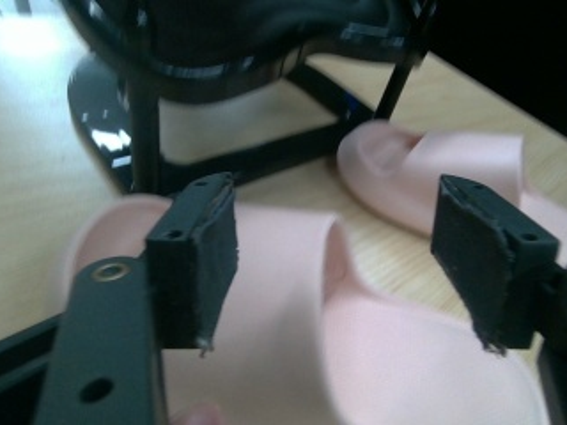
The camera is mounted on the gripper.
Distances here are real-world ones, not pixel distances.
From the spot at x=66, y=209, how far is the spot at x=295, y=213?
approx 15.7 cm
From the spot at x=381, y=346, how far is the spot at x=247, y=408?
approx 10.4 cm
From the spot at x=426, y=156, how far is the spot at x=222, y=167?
approx 15.0 cm
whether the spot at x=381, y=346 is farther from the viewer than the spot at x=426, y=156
No.
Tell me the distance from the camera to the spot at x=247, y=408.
Depth: 14.9 cm.
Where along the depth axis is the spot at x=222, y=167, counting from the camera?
I'd estimate 29.0 cm.
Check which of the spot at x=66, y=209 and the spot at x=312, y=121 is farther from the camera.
the spot at x=312, y=121
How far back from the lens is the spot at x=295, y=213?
The spot at x=295, y=213 sits about 18.2 cm away.
